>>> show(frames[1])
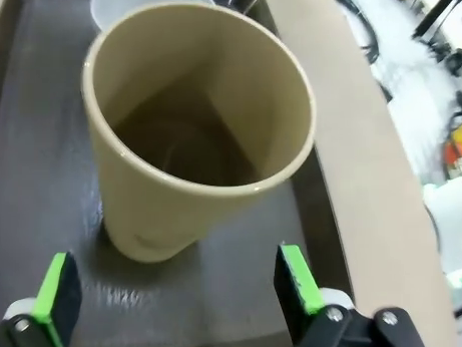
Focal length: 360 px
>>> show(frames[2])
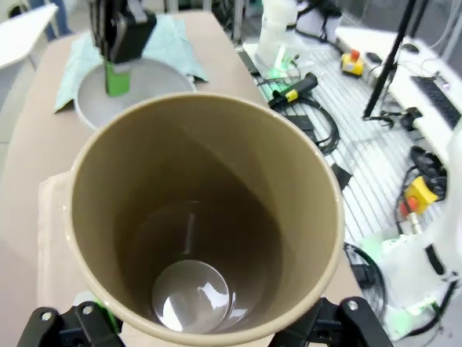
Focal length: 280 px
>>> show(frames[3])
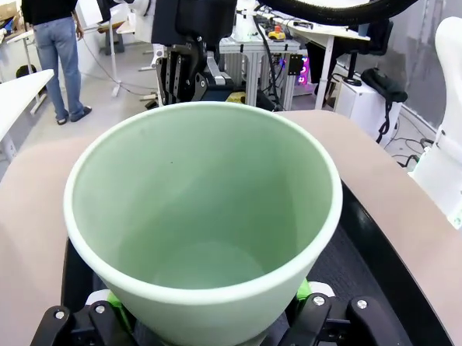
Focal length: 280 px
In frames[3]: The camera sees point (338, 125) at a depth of 47.3 cm.
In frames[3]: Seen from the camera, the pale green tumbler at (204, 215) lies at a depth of 15.0 cm.
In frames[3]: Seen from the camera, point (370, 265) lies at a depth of 24.0 cm.
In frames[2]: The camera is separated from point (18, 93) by 200.3 cm.
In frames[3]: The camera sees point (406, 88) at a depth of 285.7 cm.
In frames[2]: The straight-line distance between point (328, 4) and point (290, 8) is 162.8 cm.
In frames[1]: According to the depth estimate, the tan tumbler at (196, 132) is 20.9 cm from the camera.
